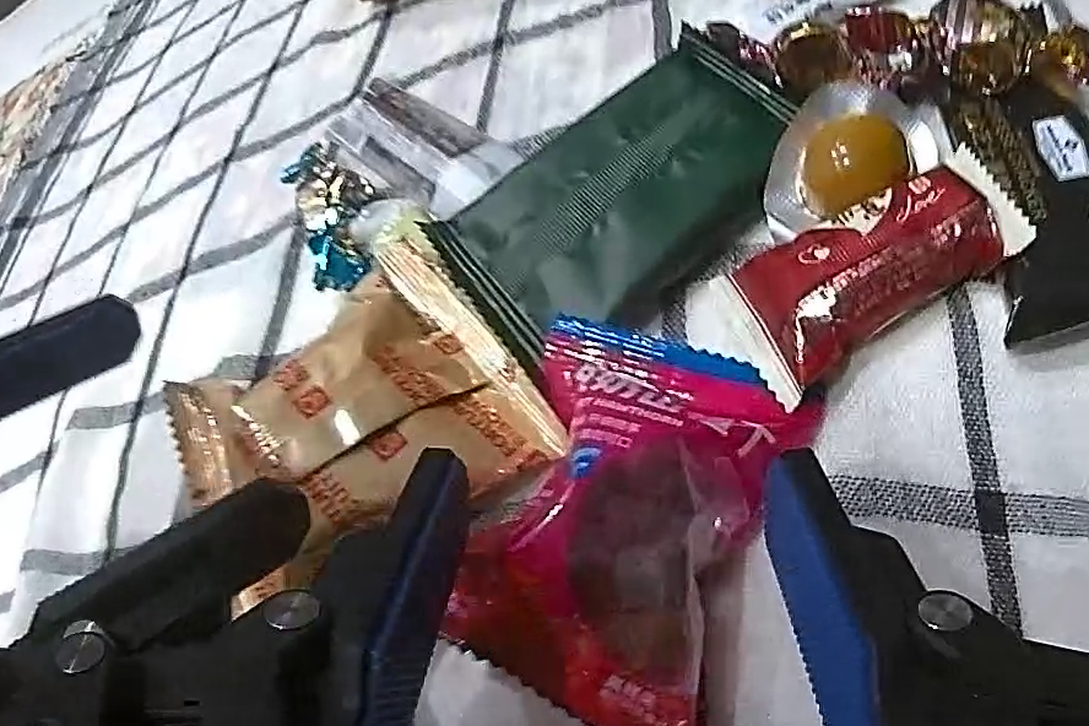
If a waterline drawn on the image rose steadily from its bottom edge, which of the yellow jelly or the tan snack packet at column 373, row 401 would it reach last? The yellow jelly.
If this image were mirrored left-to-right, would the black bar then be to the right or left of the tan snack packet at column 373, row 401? Left.
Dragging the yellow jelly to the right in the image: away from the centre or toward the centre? Away from the centre.
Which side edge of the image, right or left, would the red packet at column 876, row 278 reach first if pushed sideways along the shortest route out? Right.
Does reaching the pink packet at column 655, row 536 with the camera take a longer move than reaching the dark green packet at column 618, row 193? No.
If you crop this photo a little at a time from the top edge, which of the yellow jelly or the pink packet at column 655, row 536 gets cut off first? The yellow jelly.
